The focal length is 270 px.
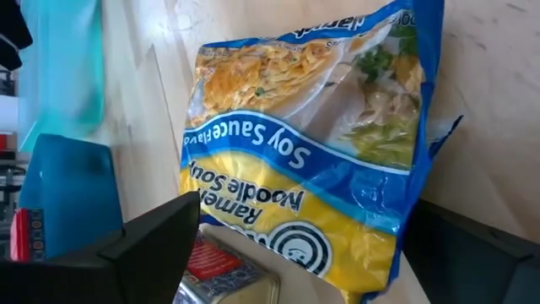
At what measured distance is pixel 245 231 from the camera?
10.1cm

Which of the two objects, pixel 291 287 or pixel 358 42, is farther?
pixel 291 287

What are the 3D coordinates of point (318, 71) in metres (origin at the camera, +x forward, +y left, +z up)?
(0.093, -0.016, 0.028)

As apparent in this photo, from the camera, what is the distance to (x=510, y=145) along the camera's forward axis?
3.20 inches

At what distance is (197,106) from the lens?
131 mm

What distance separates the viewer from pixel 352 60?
0.085m

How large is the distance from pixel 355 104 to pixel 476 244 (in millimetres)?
49

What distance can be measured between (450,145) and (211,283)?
110mm

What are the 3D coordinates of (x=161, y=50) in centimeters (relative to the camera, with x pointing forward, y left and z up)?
(23.2, 9.5, 8.9)

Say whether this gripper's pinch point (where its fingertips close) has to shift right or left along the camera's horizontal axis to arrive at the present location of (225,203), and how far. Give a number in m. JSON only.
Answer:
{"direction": "left", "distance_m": 0.029}

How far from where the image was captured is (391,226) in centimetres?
7.7

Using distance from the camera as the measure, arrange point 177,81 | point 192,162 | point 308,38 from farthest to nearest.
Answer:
point 177,81 > point 192,162 > point 308,38

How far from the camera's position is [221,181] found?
11.1cm

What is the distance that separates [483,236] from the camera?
0.068 metres

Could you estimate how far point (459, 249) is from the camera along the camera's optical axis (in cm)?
7.2

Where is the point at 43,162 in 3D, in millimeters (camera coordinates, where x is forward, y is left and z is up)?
(267, 226, -8)

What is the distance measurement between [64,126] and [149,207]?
0.188 metres

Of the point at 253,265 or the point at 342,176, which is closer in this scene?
the point at 342,176

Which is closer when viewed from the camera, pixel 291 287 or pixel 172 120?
pixel 291 287

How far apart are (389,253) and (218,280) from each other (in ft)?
0.264

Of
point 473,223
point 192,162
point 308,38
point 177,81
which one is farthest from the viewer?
point 177,81

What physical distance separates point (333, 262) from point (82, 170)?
1.005ft

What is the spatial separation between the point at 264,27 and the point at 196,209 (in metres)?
0.107

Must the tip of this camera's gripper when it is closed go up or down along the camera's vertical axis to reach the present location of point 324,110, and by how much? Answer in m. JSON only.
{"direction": "up", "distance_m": 0.033}

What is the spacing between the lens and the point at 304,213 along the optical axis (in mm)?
89

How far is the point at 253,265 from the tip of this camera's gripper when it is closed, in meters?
0.055

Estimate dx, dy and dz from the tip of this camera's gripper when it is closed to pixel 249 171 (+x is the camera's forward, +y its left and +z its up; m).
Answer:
(-0.007, 0.019, 0.013)
